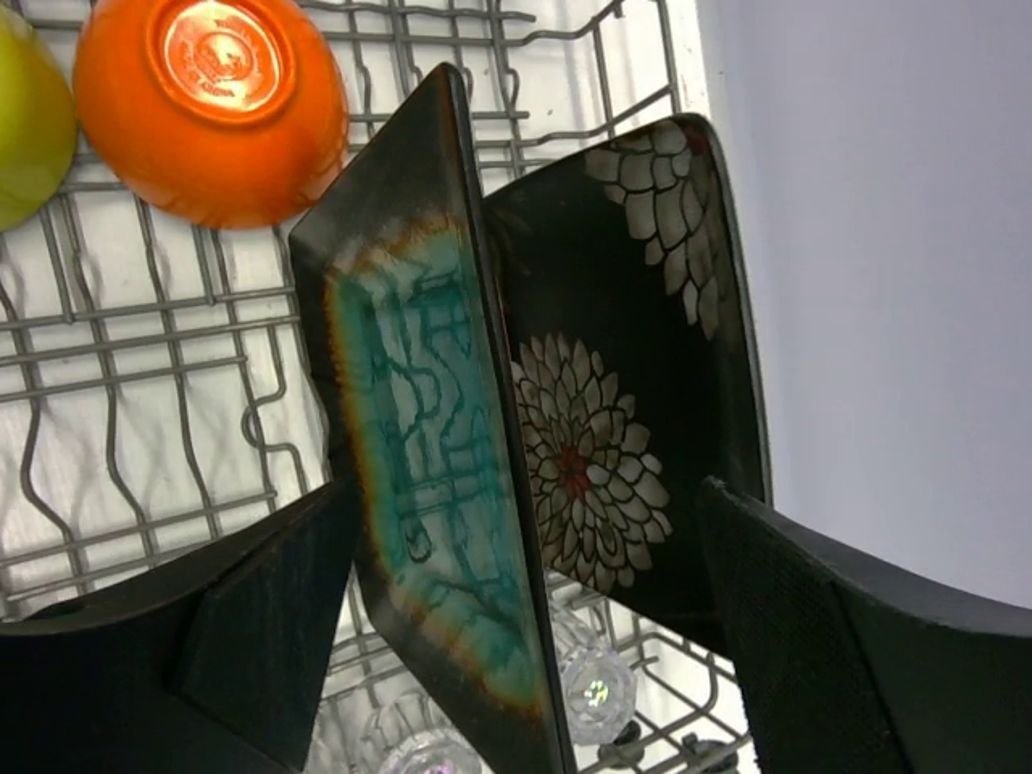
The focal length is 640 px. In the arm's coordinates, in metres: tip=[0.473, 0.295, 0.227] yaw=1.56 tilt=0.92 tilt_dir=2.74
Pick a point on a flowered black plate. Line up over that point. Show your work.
Flowered black plate: at (615, 241)
Spot straight below the gripper: (478, 458)
Offset right in the image ≈ 0.077 m
Offset up in the image ≈ 0.074 m
Image right, in the arm's axes = (cos(yaw), sin(yaw)) = (cos(1.56), sin(1.56)) = (0.011, 1.000)
Image up, in the arm's axes = (-sin(yaw), cos(yaw)) = (-1.000, 0.011)
Move = offset right × image right + offset up × image up = 0.077 × (0.011, 1.000) + 0.074 × (-1.000, 0.011) = (-0.073, 0.078) m
Goal = tip + move = (0.473, 0.295) + (-0.073, 0.078) = (0.400, 0.373) m
Distance to move = √((-0.073)² + 0.078²) = 0.107 m
Lined up to begin with (within 0.02 m)? 0.107 ≥ 0.02, so no
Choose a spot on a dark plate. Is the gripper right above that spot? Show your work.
Dark plate: at (395, 286)
Spot straight below the gripper: (478, 458)
Offset right in the image ≈ -0.012 m
Offset up in the image ≈ 0.050 m
Image right, in the arm's axes = (cos(yaw), sin(yaw)) = (cos(1.56), sin(1.56)) = (0.011, 1.000)
Image up, in the arm's axes = (-sin(yaw), cos(yaw)) = (-1.000, 0.011)
Move = offset right × image right + offset up × image up = -0.012 × (0.011, 1.000) + 0.050 × (-1.000, 0.011) = (-0.050, -0.011) m
Goal = tip + move = (0.473, 0.295) + (-0.050, -0.011) = (0.423, 0.284) m
Distance to move = √((-0.050)² + (-0.011)²) = 0.051 m
Lined up (within 0.02 m)? 0.051 ≥ 0.02, so no
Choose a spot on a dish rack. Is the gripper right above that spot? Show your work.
Dish rack: at (158, 415)
Spot straight below the gripper: (478, 458)
Offset right in the image ≈ -0.088 m
Offset up in the image ≈ 0.001 m
Image right, in the arm's axes = (cos(yaw), sin(yaw)) = (cos(1.56), sin(1.56)) = (0.011, 1.000)
Image up, in the arm's axes = (-sin(yaw), cos(yaw)) = (-1.000, 0.011)
Move = offset right × image right + offset up × image up = -0.088 × (0.011, 1.000) + 0.001 × (-1.000, 0.011) = (-0.002, -0.088) m
Goal = tip + move = (0.473, 0.295) + (-0.002, -0.088) = (0.471, 0.207) m
Distance to move = √((-0.002)² + (-0.088)²) = 0.088 m
Lined up (within 0.02 m)? 0.088 ≥ 0.02, so no
